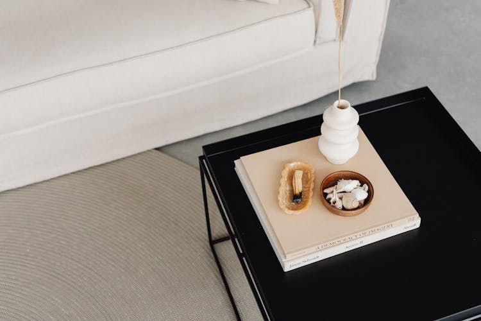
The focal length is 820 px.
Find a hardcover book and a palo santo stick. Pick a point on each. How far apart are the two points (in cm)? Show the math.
Hardcover book: at (317, 218), depth ≈ 163.0 cm
Palo santo stick: at (297, 187), depth ≈ 166.1 cm
Gap in the image plane ≈ 7.2 cm
Depth gap = 166.1 − 163.0 = 3.1 cm
Distance = √(gap in the image plane² + depth gap²) = √(7.2² + 3.1²) = 7.8 cm
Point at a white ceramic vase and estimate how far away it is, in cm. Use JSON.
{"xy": [339, 132], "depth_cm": 165.6}
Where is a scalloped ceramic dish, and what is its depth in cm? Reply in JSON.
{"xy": [288, 188], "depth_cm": 168.7}
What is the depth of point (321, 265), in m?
1.594
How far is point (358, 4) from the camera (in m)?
2.182
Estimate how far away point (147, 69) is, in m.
2.074
